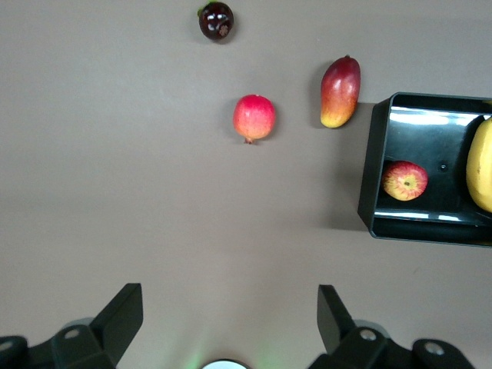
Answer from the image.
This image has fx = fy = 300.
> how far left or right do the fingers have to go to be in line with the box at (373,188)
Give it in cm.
22.5 cm to the right
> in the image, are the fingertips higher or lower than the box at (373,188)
lower
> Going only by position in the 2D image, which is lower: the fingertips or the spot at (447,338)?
the spot at (447,338)
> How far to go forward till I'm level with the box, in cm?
35.2 cm
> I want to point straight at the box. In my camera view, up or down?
up
